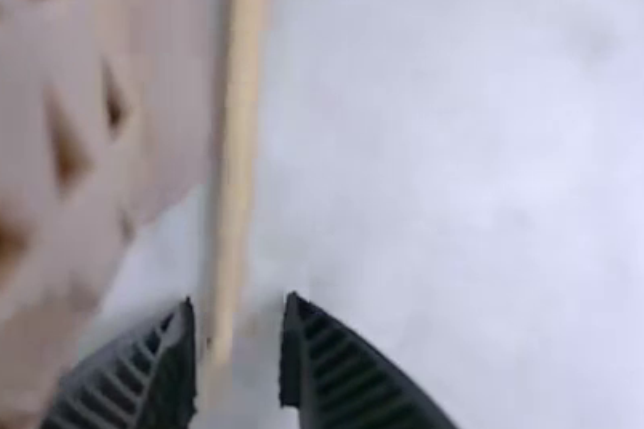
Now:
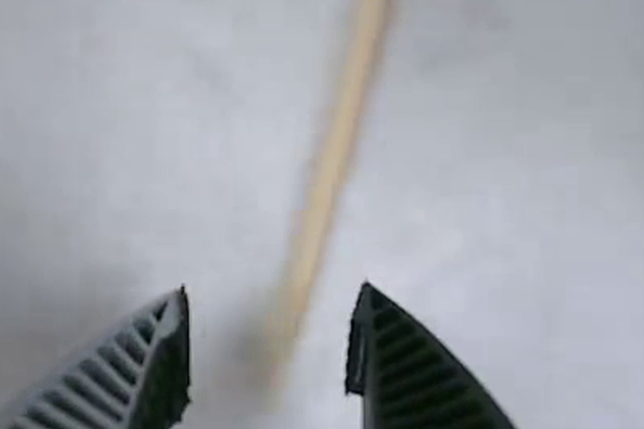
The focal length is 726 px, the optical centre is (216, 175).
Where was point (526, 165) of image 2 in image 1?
out of view
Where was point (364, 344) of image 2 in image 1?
on the gripper
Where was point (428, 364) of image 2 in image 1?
on the gripper
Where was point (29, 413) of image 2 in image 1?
on the gripper
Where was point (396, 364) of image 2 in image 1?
on the gripper
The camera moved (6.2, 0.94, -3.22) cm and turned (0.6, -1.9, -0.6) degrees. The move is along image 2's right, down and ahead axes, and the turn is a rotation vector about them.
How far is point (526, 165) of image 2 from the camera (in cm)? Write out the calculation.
In image 1: out of view, so can't triangulate
Depth: about 13.8 cm
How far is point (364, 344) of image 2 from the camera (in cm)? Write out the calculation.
In image 1: it moves with the camera, so can't triangulate
Depth: about 11.3 cm
